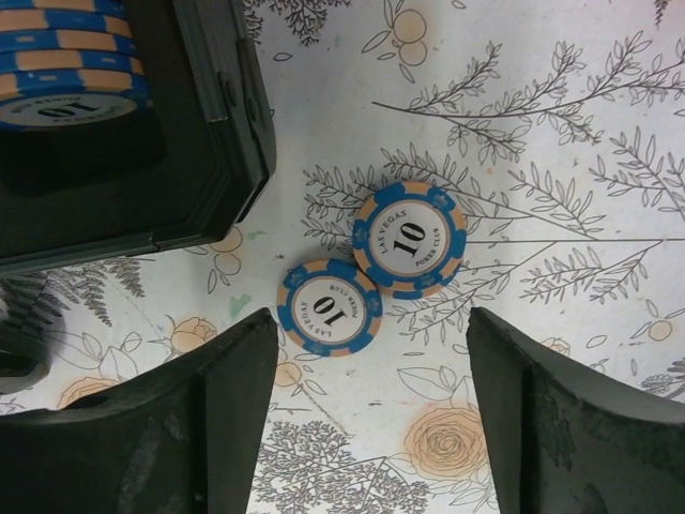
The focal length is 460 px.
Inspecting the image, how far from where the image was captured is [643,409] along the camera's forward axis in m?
0.065

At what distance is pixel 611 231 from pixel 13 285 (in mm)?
224

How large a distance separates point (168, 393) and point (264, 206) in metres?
0.093

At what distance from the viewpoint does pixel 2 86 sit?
9.0 centimetres

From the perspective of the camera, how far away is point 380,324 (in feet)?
0.581

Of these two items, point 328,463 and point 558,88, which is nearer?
point 558,88

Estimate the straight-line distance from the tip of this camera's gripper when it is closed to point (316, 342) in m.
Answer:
0.039

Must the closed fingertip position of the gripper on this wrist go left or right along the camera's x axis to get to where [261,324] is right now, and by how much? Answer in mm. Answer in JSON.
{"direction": "left", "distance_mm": 32}

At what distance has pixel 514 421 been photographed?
0.098 m

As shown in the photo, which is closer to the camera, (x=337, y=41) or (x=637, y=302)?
(x=337, y=41)

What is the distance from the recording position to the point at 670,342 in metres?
0.176

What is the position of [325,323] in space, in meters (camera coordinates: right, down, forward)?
(-0.006, 0.025, 0.176)

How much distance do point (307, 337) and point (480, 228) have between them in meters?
0.077

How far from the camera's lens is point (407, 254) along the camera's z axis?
16.3cm

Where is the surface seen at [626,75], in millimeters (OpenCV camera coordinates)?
(93, -59, 144)

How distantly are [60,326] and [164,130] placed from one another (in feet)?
0.389

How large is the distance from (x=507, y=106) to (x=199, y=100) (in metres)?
0.098

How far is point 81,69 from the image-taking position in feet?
0.305

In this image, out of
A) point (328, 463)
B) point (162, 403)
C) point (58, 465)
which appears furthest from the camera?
point (328, 463)

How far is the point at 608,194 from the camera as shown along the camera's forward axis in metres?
0.158

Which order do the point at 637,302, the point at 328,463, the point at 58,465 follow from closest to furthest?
the point at 58,465
the point at 637,302
the point at 328,463

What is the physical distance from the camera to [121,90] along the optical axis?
100 mm

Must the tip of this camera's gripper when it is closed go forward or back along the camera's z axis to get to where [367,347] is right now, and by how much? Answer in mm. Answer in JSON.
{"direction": "forward", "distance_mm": 35}

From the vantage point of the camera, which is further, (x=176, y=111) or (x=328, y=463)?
(x=328, y=463)

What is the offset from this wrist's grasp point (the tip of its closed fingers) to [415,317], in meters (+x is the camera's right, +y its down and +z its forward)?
(0.019, 0.003, 0.029)

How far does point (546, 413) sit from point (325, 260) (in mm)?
103

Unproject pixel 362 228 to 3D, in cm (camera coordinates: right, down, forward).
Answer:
(0.7, -1.0, 16.1)
